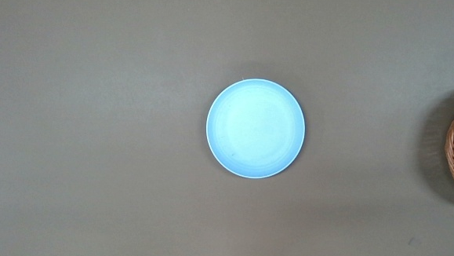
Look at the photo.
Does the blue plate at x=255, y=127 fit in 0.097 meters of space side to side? nope
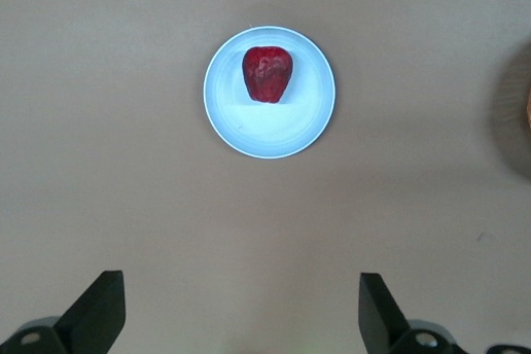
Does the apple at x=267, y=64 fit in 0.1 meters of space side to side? yep
